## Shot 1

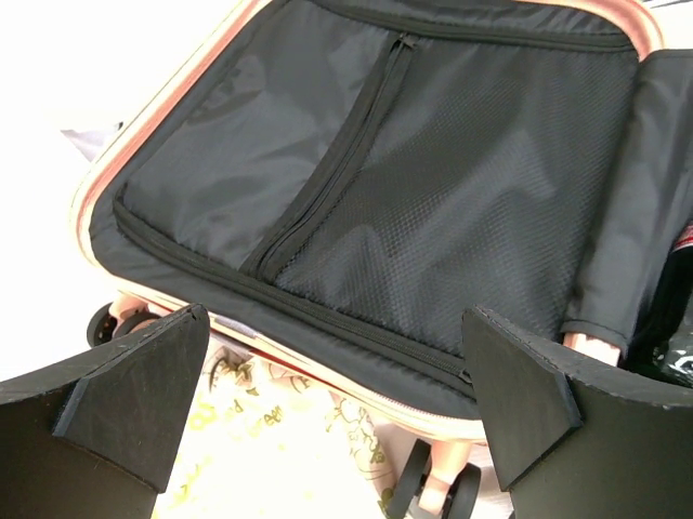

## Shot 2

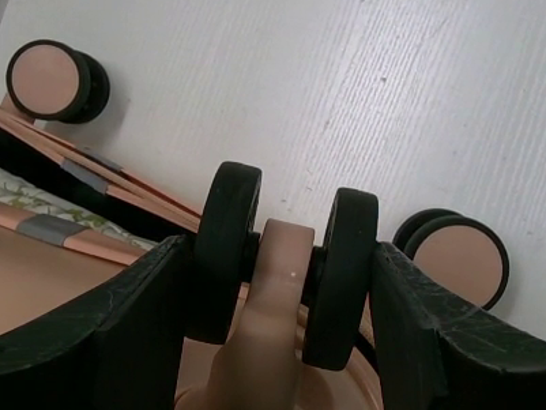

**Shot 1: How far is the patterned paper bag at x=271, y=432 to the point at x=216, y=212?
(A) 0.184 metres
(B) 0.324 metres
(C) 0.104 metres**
A

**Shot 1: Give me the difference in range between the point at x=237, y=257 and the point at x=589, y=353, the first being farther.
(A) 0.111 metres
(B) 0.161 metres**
A

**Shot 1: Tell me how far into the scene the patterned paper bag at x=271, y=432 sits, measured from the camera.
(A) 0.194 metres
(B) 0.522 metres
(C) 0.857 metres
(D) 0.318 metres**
D

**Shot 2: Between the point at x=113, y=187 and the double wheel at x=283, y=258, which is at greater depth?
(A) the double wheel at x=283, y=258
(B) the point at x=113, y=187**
B

